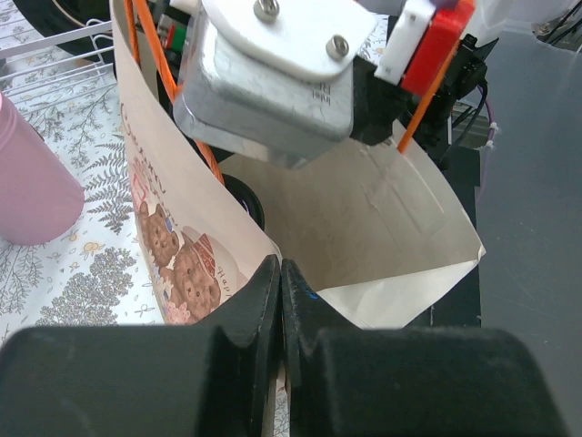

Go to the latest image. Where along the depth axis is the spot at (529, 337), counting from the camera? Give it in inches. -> The spot at (529, 337) sits about 15.3 in away.
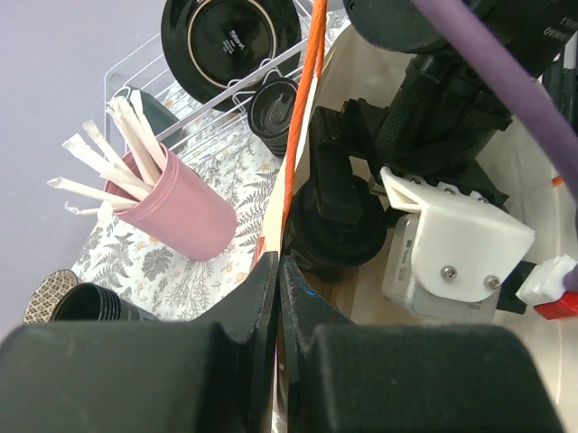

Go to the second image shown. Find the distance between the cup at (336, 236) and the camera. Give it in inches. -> Maybe 11.6 in.
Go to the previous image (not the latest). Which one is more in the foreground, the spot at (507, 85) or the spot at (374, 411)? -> The spot at (374, 411).
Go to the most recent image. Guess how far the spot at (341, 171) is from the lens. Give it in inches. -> Approximately 8.0 in.
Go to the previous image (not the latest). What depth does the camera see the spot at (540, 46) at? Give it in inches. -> I'd say 24.7 in.
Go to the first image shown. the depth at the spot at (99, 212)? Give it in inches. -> Roughly 17.2 in.
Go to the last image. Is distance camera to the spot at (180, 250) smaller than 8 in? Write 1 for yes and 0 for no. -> 0
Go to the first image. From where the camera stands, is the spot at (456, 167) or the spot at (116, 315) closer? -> The spot at (116, 315) is closest.
